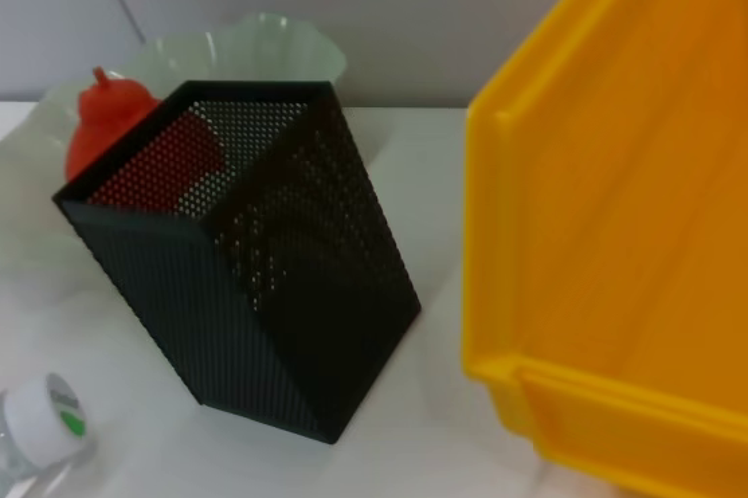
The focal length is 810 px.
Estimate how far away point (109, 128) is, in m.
0.421
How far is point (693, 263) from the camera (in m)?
0.299
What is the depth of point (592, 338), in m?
0.254
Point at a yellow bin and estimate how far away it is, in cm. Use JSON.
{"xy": [627, 340], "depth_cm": 27.6}
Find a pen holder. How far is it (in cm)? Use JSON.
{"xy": [231, 218], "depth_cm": 24.0}
